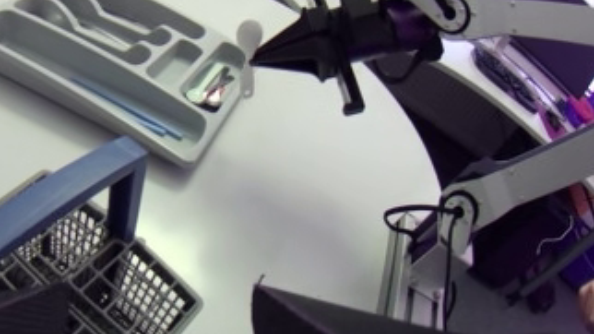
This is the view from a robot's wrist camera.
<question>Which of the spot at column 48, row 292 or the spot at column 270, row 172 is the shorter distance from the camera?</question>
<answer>The spot at column 48, row 292</answer>
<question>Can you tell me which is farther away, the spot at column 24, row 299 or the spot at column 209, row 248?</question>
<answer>The spot at column 209, row 248</answer>
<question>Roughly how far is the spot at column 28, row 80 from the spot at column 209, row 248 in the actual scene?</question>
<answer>11.9 inches</answer>
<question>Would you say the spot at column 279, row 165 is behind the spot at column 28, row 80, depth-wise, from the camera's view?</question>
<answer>Yep</answer>
